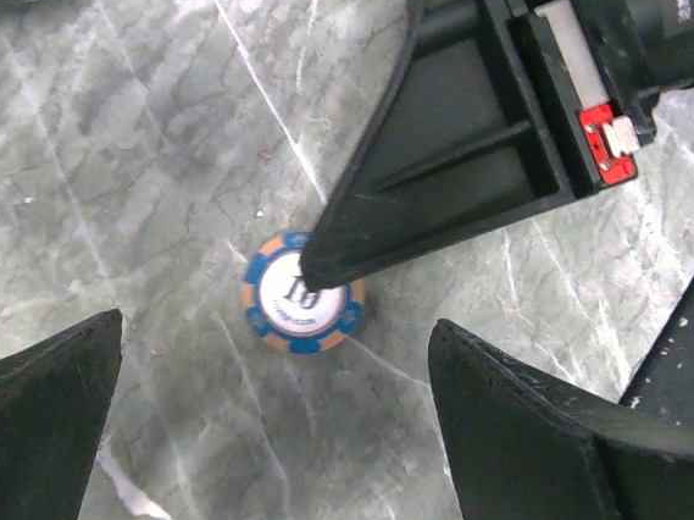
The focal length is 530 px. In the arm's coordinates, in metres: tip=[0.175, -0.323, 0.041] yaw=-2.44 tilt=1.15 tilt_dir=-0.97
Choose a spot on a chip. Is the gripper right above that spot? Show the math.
Chip: pixel (305, 321)
Where the gripper would land: (259, 337)
Offset right in the image ~ 0.015 m
Offset up in the image ~ 0.006 m
Image right, in the arm's axes = (cos(yaw), sin(yaw)) = (cos(-2.44), sin(-2.44)) = (-0.764, -0.645)
Image up, in the arm's axes = (-sin(yaw), cos(yaw)) = (0.645, -0.764)
Move = offset right * image right + offset up * image up = 0.015 * (-0.764, -0.645) + 0.006 * (0.645, -0.764) = (-0.008, -0.014) m
Target = tip + move = (0.175, -0.323) + (-0.008, -0.014) = (0.167, -0.337) m
Distance to move = sqrt((-0.008)**2 + (-0.014)**2) = 0.016 m
Lined up (within 0.02 m)? 0.016 < 0.02, so yes
